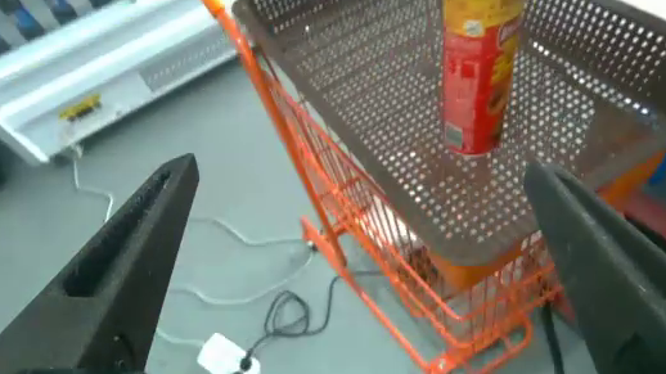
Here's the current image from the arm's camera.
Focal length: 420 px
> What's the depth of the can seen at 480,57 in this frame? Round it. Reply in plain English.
From the viewpoint of this photo, the can seen at 480,57 is 0.37 metres away.
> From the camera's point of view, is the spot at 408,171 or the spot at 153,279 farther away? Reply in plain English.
Of the two, the spot at 153,279 and the spot at 408,171, the farther is the spot at 408,171.
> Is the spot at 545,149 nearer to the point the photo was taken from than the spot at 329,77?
yes
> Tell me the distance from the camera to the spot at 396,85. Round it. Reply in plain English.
Relative to the camera, the spot at 396,85 sits at a depth of 0.59 metres.
